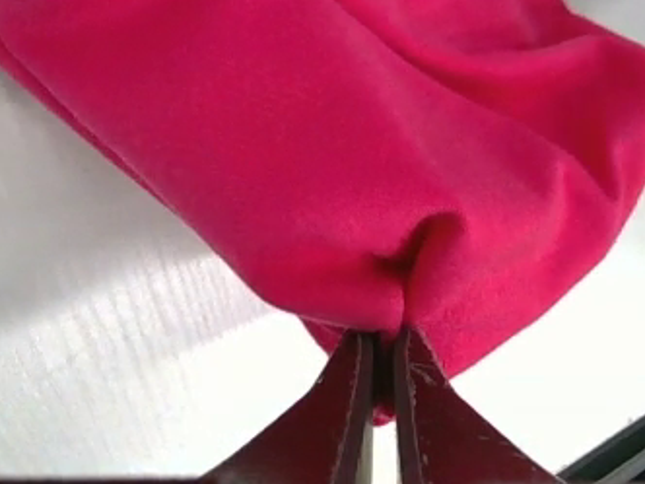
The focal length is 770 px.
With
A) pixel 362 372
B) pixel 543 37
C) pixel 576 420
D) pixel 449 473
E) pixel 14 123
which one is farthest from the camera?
pixel 576 420

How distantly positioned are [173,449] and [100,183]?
72 millimetres

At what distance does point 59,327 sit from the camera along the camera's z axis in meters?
0.179

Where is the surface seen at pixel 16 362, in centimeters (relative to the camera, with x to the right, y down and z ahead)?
(-7.0, 2.8, 17.7)

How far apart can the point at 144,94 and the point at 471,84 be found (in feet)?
0.253

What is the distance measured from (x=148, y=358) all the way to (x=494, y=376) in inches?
4.58

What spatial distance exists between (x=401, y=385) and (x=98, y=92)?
9.3 cm

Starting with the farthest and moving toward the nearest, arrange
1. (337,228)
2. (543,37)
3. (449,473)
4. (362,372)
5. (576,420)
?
1. (576,420)
2. (543,37)
3. (337,228)
4. (362,372)
5. (449,473)

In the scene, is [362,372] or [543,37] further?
[543,37]

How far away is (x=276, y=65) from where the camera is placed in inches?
6.31

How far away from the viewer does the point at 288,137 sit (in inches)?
6.16

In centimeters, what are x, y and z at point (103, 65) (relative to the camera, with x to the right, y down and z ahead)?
(-4.5, -3.6, 15.9)

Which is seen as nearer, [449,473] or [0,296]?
[449,473]

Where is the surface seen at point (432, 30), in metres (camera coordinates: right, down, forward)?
(0.027, -0.053, 0.190)

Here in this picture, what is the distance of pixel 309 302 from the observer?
14.2 centimetres

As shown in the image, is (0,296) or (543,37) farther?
(543,37)

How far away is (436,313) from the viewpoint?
144 millimetres

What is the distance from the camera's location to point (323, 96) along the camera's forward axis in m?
0.160

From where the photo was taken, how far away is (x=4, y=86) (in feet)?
0.542

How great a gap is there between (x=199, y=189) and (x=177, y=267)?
0.124 feet

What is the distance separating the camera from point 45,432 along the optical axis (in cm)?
18.3

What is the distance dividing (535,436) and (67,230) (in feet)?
0.579

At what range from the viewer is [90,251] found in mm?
178
